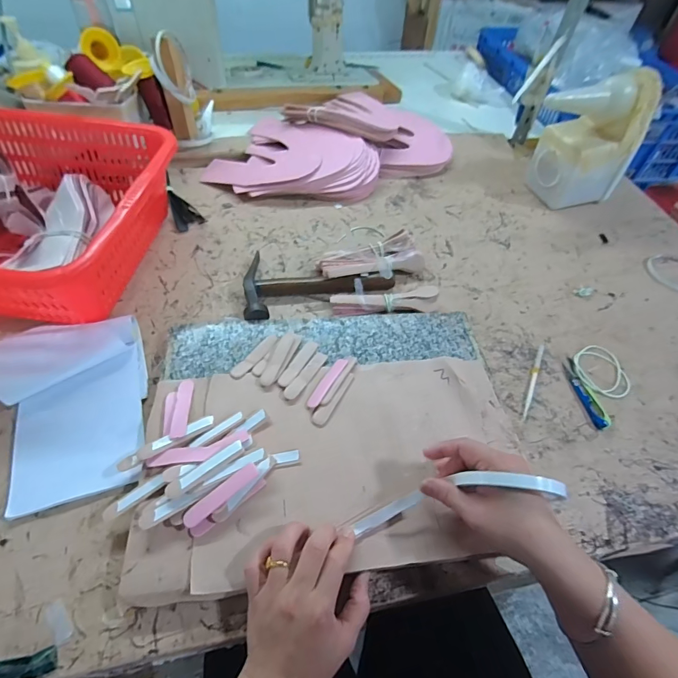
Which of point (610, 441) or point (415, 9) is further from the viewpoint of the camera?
point (415, 9)

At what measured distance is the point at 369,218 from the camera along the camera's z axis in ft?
2.260

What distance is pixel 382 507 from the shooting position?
37.8 centimetres

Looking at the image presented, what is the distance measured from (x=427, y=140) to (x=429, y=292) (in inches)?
16.01

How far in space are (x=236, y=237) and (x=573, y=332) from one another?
1.737ft

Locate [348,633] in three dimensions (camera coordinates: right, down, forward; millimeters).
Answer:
(8, 240, 324)

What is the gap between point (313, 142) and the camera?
0.728 m

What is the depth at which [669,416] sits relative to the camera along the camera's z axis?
0.491m

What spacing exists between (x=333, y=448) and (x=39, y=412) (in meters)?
0.323

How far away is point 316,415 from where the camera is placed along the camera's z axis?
44.2 centimetres

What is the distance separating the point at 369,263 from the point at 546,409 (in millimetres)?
305

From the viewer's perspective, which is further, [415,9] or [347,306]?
[415,9]

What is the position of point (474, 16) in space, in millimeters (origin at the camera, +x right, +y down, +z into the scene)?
(575, -1367, 1685)

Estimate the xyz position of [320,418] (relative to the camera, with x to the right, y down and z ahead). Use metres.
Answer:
(-0.020, 0.088, 0.439)

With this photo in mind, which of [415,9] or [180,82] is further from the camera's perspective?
[415,9]

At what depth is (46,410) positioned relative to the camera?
434 millimetres

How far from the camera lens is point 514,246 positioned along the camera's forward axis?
0.671m

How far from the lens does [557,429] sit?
474 mm

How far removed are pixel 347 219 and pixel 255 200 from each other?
0.169 meters

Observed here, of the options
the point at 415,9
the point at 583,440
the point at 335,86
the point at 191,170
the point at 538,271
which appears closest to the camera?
the point at 583,440

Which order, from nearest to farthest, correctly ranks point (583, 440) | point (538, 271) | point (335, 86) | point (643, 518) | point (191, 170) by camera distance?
1. point (643, 518)
2. point (583, 440)
3. point (538, 271)
4. point (191, 170)
5. point (335, 86)

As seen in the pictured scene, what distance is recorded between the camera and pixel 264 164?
2.362 ft

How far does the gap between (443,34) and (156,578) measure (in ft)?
7.010
